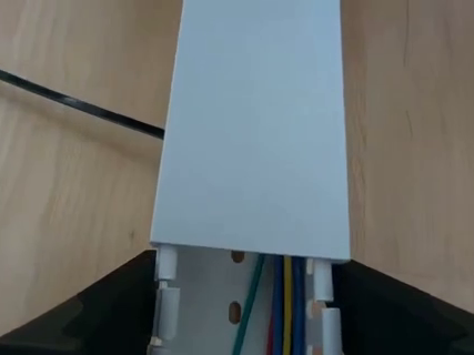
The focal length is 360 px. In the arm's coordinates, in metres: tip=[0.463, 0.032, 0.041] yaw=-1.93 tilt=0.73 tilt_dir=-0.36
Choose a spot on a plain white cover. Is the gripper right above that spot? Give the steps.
Plain white cover: at (252, 122)
Going straight down, the gripper lands at: (242, 266)
Gap right in the picture ≈ 0.001 m
Gap up in the picture ≈ 0.032 m
Picture right, in the arm's axes = (cos(yaw), sin(yaw)) = (cos(-1.93), sin(-1.93)) = (-0.352, -0.936)
Picture up, in the arm's axes = (-sin(yaw), cos(yaw)) = (0.936, -0.352)
Move = gap right · picture right + gap up · picture up = 0.001 · (-0.352, -0.936) + 0.032 · (0.936, -0.352) = (0.030, -0.012) m
Target = tip + move = (0.463, 0.032) + (0.030, -0.012) = (0.493, 0.020) m
Distance to move = √(0.030² + (-0.012)²) = 0.032 m
Lined up (within 0.02 m)? 0.032 ≥ 0.02, so no
